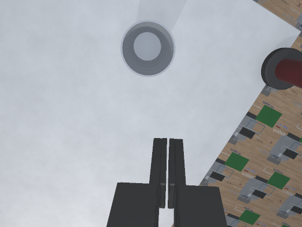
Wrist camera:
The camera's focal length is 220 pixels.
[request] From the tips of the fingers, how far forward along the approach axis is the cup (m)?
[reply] around 0.370 m
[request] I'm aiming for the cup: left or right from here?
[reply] left
